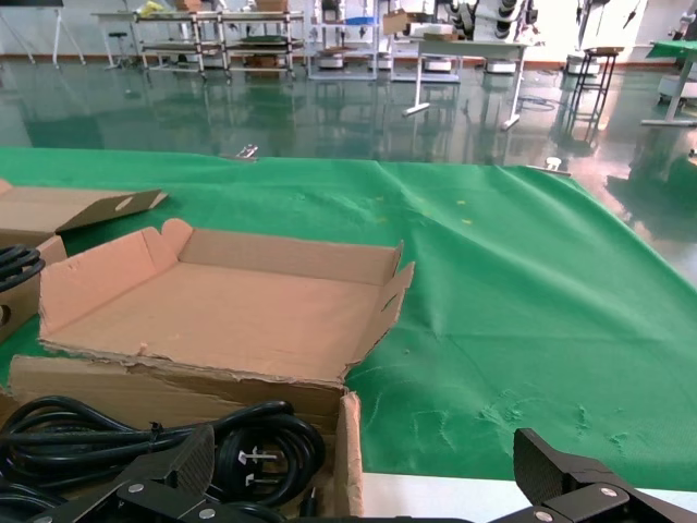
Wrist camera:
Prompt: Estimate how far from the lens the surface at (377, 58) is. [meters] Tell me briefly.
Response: The depth of the surface at (377, 58) is 4.653m.

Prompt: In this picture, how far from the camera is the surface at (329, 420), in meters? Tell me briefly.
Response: The surface at (329, 420) has a depth from the camera of 0.265m.

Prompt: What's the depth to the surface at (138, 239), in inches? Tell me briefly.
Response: The depth of the surface at (138, 239) is 16.1in.

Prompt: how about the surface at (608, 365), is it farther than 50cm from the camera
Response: no

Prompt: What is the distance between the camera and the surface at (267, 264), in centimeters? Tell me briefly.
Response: Measured from the camera, the surface at (267, 264) is 43.7cm away.

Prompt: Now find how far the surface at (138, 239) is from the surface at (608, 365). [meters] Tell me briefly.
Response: The direct distance between the surface at (608, 365) and the surface at (138, 239) works out to 0.423m.

